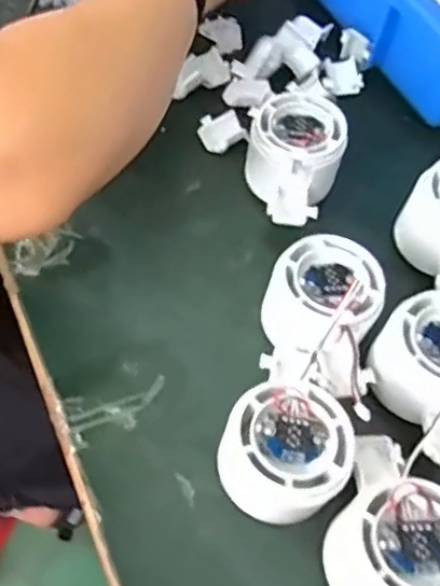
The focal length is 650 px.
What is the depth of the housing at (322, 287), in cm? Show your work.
Opposite edges: (262, 297), (385, 297)
Physical span ≈ 6.8 cm
Span in pixels = 385 - 262 = 123 px
Depth = focal length * physical span / span in pixels = 650 * 6.8 / 123 = 35.9 cm
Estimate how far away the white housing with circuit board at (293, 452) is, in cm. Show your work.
Opposite edges: (285, 381), (285, 525)
Physical span ≈ 7.1 cm
Span in pixels = 525 - 381 = 144 px
Depth = focal length * physical span / span in pixels = 650 * 7.1 / 144 = 32.0 cm
